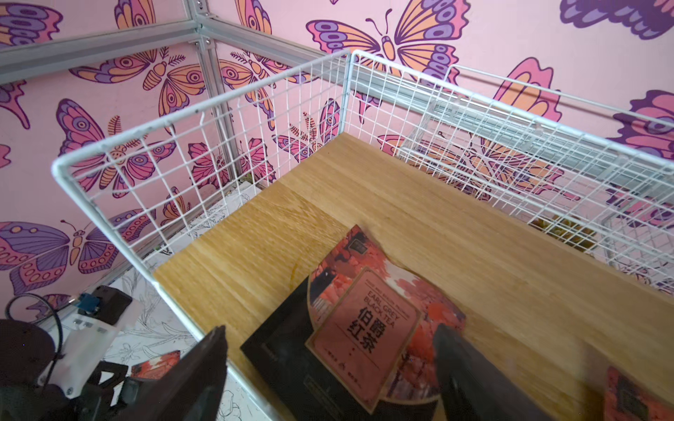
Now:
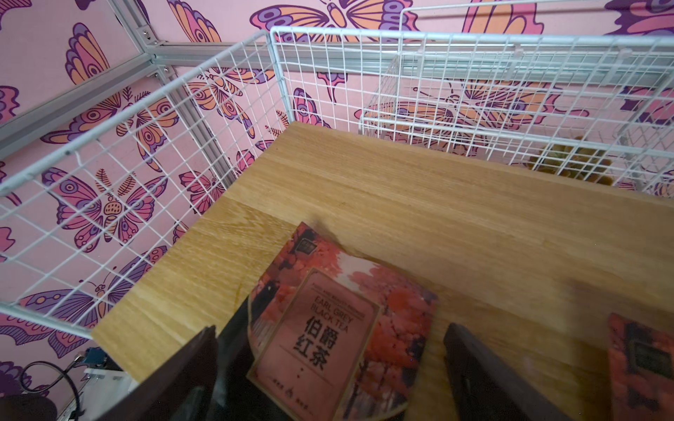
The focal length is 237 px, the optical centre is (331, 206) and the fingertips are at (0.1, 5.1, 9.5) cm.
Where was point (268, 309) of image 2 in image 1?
[327, 292]
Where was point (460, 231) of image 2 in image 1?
[485, 268]
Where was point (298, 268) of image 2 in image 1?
[353, 263]
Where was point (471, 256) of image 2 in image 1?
[494, 290]
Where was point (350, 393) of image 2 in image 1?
[393, 377]
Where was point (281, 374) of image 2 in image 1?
[335, 349]
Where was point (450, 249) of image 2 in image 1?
[477, 280]
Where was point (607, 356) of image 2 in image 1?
[602, 394]
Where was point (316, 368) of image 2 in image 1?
[365, 350]
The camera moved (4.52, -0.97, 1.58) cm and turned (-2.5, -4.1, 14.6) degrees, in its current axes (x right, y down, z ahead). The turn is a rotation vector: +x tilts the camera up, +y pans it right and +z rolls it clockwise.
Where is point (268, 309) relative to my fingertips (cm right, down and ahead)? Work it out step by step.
In image 1: (327, 292)
Lens distortion: small
Corrected for the turn = (327, 292) rotated by (2.5, 4.1, -14.6) degrees = (364, 277)
Shift in x = 364 - 268 = 96 px
Pixels from centre = 364 - 331 = 33 px
Depth = (focal length · move right - pixels from centre · move ahead) / shift = (237 · 4.52 - 33 · 1.58) / 96 = (1071.24 - 52.14) / 96 = 1019.1 / 96 = 10.6 cm
Right of the camera ≈ -2.8 cm
Down from the camera ≈ 4.3 cm
Offset = (right, down, depth) - fingertips = (-2.8, 4.3, 10.6) - (0.1, 5.1, 9.5) = (-2.9, -0.8, 1.1) cm
Is that point where the fingertips would close? maybe
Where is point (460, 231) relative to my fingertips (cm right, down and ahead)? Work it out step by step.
In image 1: (485, 268)
Lens distortion: small
Corrected for the turn = (485, 268) rotated by (2.5, 4.1, -14.6) degrees = (519, 215)
Shift in x = 519 - 460 = 59 px
Pixels from centre = 519 - 331 = 188 px
Depth = (focal length · move right - pixels from centre · move ahead) / shift = (237 · 4.52 - 188 · 1.58) / 59 = (1071.24 - 297.04) / 59 = 774.2 / 59 = 13.1 cm
Right of the camera = (x - centre x) · depth / focal length = (460 - 331) · 13.1 / 237 = 7.1 cm
Down from the camera = (y - centre y) · depth / focal length = (231 - 206) · 13.1 / 237 = 1.4 cm
Offset = (right, down, depth) - fingertips = (7.1, 1.4, 13.1) - (0.1, 5.1, 9.5) = (7.0, -3.7, 3.6) cm
Is that point where the fingertips would close? no
